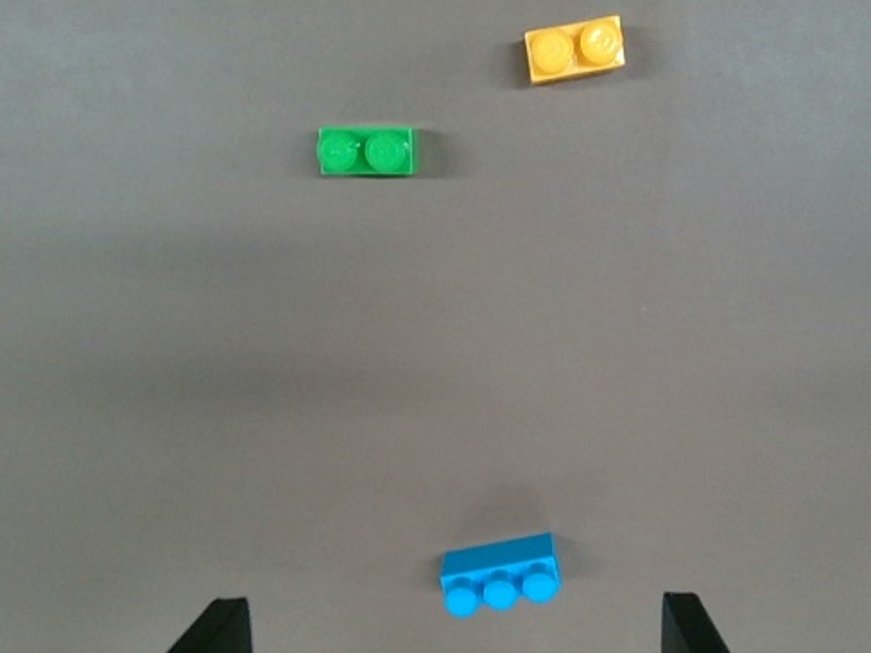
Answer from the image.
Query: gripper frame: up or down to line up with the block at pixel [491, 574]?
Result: Go down.
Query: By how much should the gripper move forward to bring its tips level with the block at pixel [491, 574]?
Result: 39.4 centimetres along the approach axis.
